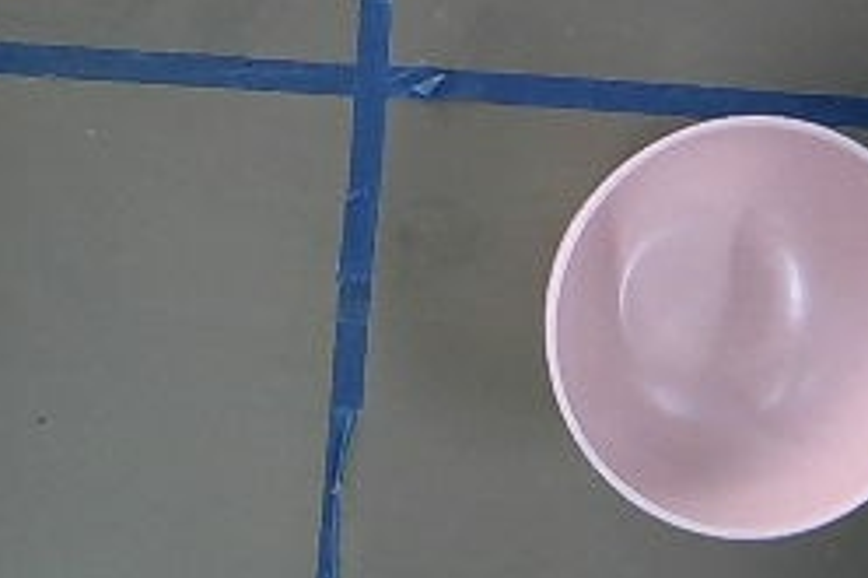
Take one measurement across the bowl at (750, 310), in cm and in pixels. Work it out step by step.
Actual size ≈ 12.0 cm
Edge pixels: (752, 117), (752, 537)
Size in pixels = 537 − 117 = 420 px
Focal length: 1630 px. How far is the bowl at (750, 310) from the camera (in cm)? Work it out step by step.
Depth = focal length × actual size ÷ size in pixels = 1630 × 12.0 ÷ 420 = 46.6 cm
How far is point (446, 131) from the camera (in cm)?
50.1
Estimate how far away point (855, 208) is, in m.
0.477
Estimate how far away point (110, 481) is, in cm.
49.2
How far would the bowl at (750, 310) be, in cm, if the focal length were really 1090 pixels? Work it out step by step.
Depth = focal length × actual size ÷ size in pixels = 1090 × 12.0 ÷ 420 = 31.1 cm
